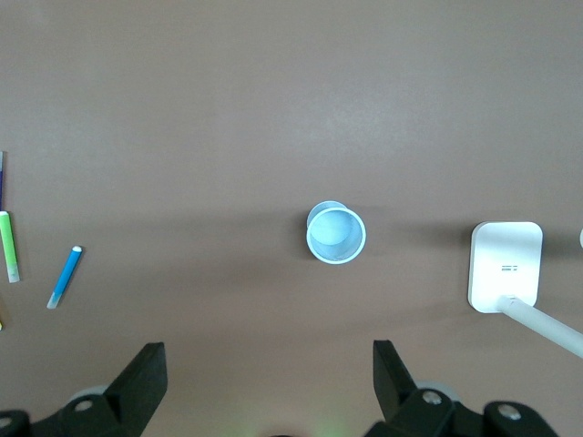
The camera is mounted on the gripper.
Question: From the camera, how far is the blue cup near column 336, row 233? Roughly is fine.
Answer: That's 25 inches.

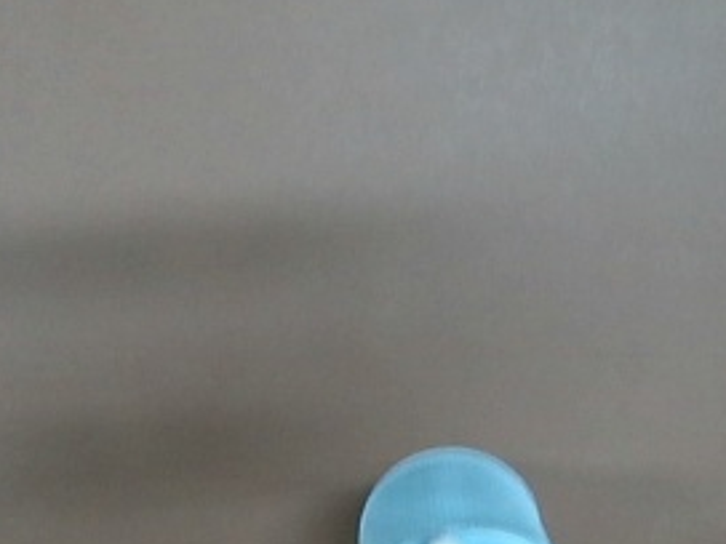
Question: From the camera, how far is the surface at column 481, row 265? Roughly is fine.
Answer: That's 18 inches.

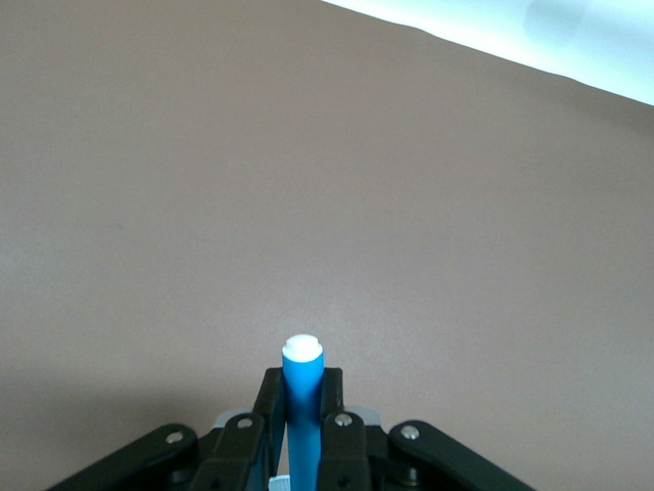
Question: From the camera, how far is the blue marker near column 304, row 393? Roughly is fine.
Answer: That's 6 inches.

